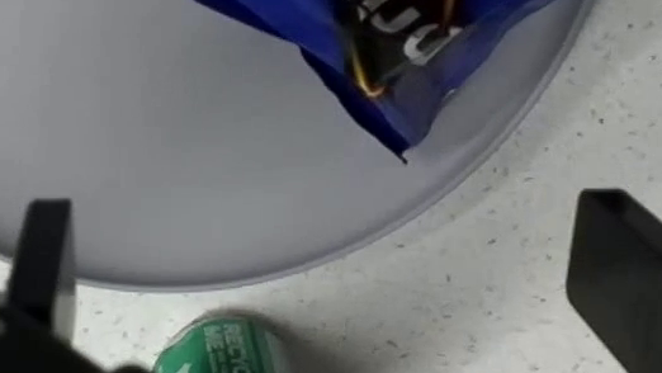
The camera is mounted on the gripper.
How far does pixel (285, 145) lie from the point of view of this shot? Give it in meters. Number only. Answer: 0.328
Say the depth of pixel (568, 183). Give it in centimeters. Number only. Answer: 36.5
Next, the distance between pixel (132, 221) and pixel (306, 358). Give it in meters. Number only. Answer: 0.098
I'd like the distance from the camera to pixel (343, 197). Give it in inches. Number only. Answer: 13.3
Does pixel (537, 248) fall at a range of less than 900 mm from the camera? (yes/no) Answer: Yes.
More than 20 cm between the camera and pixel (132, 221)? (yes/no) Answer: Yes.
